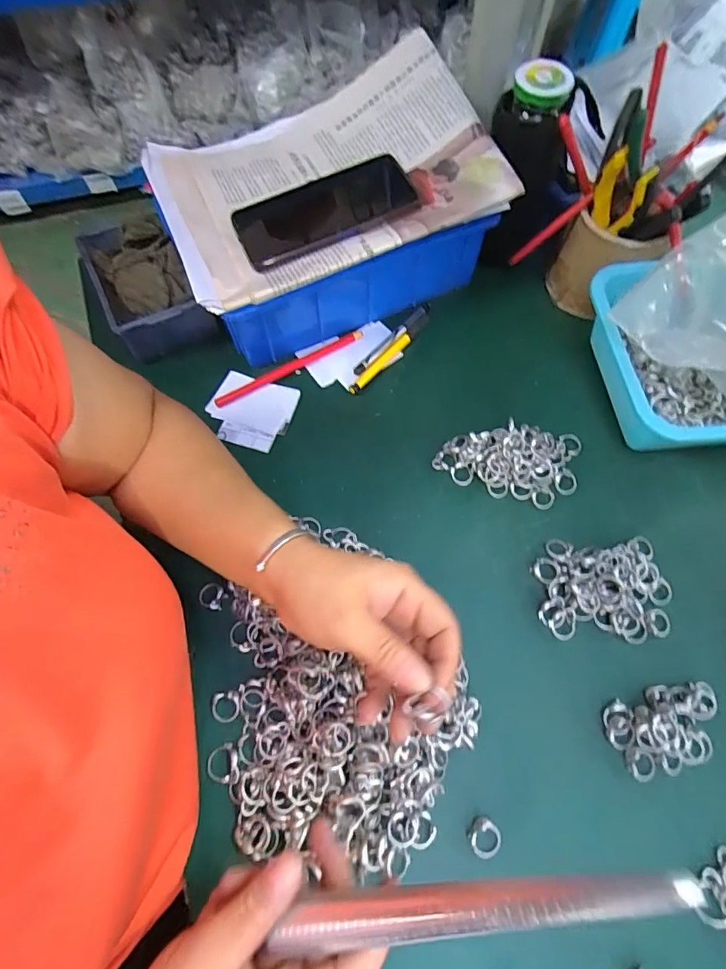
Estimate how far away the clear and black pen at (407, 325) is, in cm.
48.4
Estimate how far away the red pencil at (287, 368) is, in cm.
46.9
